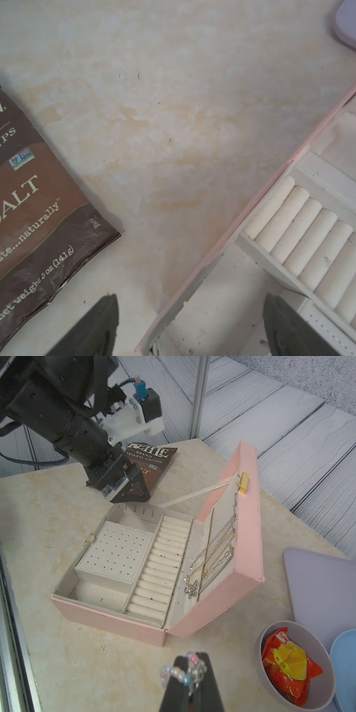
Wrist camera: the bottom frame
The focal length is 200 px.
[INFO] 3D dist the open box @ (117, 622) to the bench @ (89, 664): 8.5 cm
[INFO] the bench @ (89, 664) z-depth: 30.1 cm
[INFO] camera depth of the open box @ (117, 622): 28.6 cm
